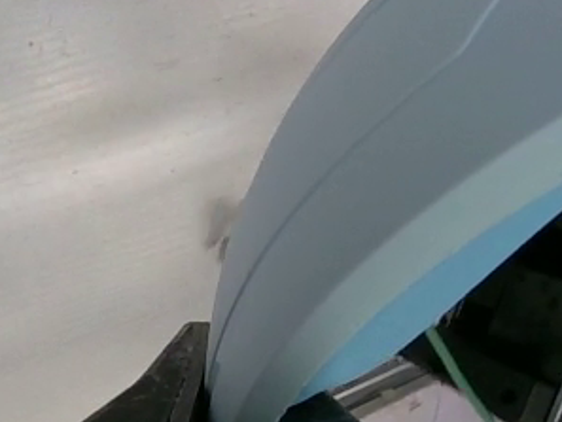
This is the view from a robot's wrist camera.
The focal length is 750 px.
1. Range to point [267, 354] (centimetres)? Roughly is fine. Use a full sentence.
Seen from the camera, point [267, 354] lies at a depth of 9 cm.
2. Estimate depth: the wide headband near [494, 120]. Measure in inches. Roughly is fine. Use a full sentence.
Seen from the camera, the wide headband near [494, 120] lies at a depth of 3 in.
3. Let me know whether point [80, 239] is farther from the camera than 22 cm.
yes
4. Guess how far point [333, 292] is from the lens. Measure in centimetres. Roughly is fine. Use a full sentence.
In this image, the depth of point [333, 292] is roughly 8 cm.
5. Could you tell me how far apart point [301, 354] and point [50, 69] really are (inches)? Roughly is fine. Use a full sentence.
The estimated distance from point [50, 69] to point [301, 354] is 10 in.
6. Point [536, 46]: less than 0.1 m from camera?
yes
